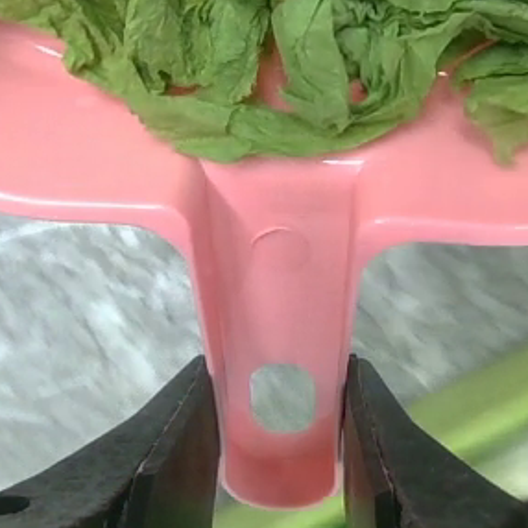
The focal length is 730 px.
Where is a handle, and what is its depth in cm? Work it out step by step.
Pixel: (276, 270)
Edges: (204, 332), (350, 334)
Size in pixels = √((350 - 204)² + (334 - 332)²) = 146 px
True size ≈ 2.6 cm
Distance from the camera = focal length · true size / size in pixels = 730 · 2.6 / 146 = 13.0 cm
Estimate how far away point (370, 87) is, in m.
0.112
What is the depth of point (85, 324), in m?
0.333
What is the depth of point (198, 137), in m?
0.112
